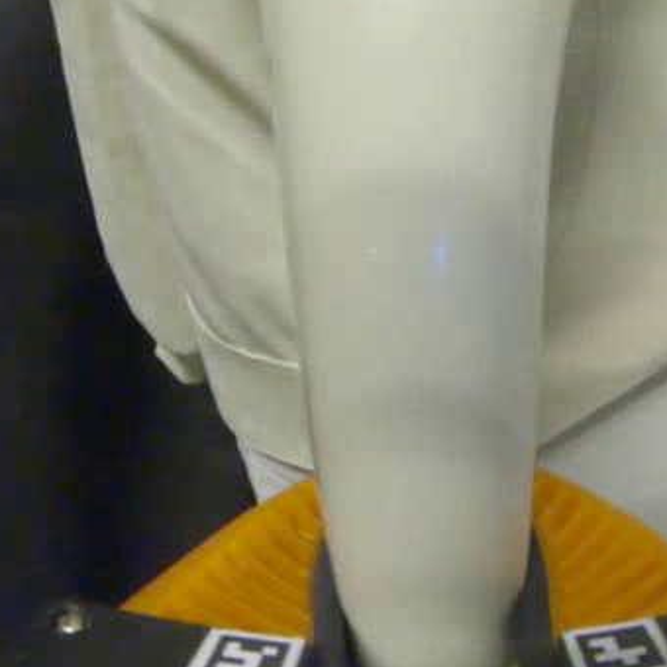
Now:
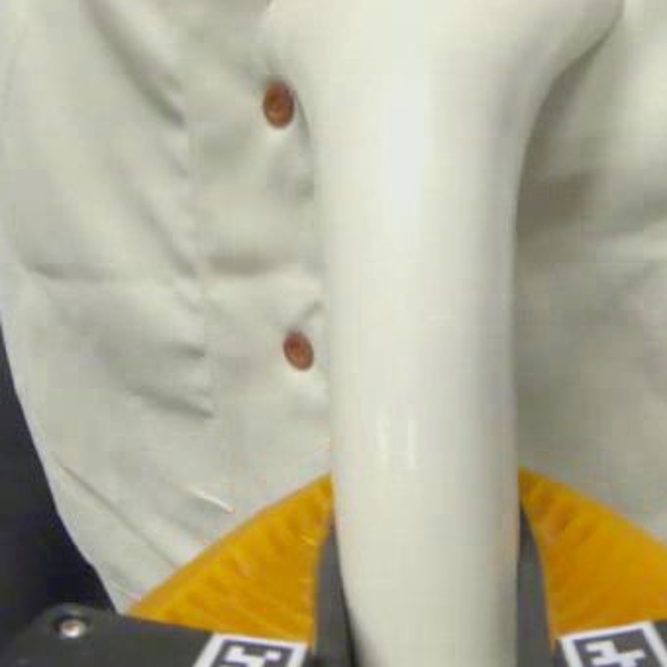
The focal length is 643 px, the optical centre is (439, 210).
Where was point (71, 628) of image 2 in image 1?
on the gripper
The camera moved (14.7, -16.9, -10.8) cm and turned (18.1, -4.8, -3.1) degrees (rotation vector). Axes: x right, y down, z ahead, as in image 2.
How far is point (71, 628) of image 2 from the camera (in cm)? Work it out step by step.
In image 1: it moves with the camera, so can't triangulate
Depth ≈ 5.9 cm
